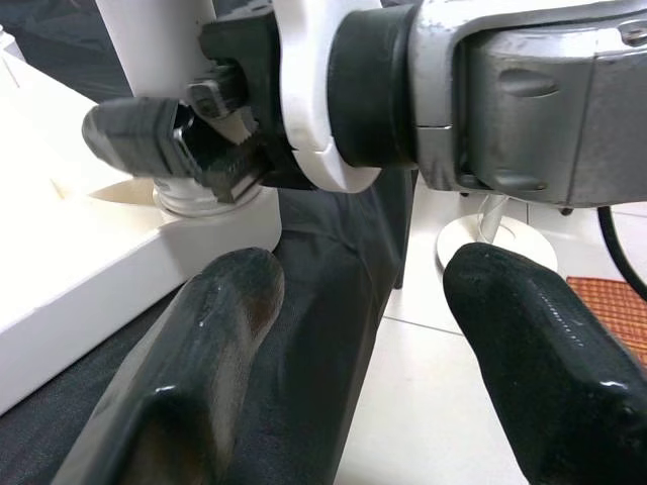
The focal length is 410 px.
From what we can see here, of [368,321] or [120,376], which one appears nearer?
[120,376]

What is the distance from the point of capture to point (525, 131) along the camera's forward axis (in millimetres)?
92

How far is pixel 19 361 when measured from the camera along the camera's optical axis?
14.6 centimetres

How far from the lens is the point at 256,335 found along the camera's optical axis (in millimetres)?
86

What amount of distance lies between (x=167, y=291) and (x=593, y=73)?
17.2cm

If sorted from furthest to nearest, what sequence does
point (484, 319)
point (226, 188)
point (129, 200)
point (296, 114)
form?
point (129, 200), point (226, 188), point (296, 114), point (484, 319)

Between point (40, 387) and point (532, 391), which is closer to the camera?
point (532, 391)

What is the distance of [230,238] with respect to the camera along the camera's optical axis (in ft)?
0.61

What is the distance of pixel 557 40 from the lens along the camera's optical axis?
0.265ft

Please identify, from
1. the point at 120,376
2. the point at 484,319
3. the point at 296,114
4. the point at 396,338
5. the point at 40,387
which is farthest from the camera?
the point at 396,338

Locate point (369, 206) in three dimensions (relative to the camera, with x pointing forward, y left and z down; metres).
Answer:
(0.243, -0.024, -0.021)

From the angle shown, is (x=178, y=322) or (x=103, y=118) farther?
(x=103, y=118)

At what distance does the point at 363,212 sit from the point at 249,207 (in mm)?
76

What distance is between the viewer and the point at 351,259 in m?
0.21

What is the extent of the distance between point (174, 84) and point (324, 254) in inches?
3.96

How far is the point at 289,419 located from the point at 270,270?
0.276ft

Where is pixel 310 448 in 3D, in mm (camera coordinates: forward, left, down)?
(156, 7, 79)

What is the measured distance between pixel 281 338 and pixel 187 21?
0.12m

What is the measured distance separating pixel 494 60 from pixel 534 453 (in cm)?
7.7

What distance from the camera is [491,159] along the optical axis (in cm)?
10.2

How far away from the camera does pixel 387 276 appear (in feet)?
0.79

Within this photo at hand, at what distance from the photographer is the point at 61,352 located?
0.516 ft

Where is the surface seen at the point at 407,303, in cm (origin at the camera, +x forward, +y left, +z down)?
(86.1, -16.7, 12.9)
